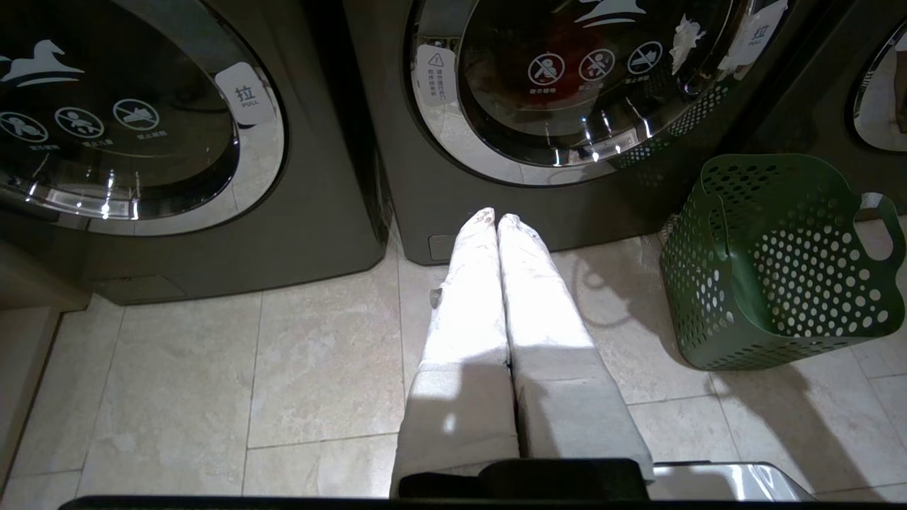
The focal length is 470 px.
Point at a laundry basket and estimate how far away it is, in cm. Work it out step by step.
Position in the image: (779, 263)
Edge pixels: (782, 154), (784, 363)
Apparent span = sqrt((784 - 782)^2 + (363 - 154)^2) = 209 px
Real span ≈ 40.1 cm
Distance from the camera = focal length * real span / apparent span = 470 * 40.1 / 209 = 90.2 cm
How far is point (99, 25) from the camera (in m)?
0.546
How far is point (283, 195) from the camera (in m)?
0.851
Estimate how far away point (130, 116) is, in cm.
65.7
